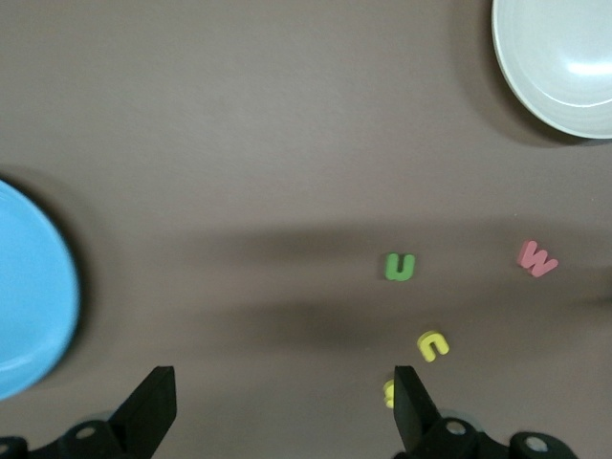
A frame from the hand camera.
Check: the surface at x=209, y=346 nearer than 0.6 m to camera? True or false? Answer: true
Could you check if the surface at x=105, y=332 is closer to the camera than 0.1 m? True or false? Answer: false
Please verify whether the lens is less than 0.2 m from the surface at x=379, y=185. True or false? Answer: false
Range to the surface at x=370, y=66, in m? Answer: approximately 0.303 m
